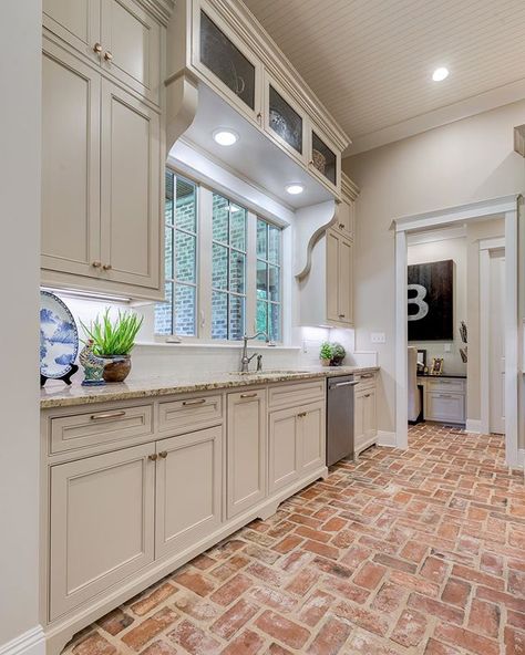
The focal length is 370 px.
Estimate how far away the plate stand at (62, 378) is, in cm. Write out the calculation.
Edge pixels: (40, 382), (78, 369)
True span ≈ 20.5 cm
Span in pixels = √((78 - 40)² + (382 - 369)²) = 40 px
Depth = focal length × true span / span in pixels = 370 × 20.5 / 40 = 189.6 cm
